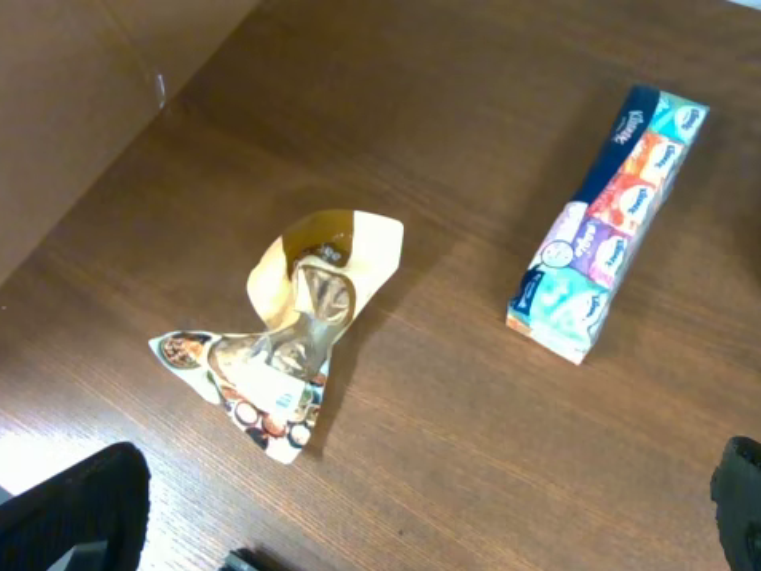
the colourful tissue pack width ... 2.5 inches.
spatial distance the wrapper at (257, 372) to the colourful tissue pack at (559, 305) ... 9.5 inches.
the wrapper at (257, 372) observed depth ... 16.1 inches.
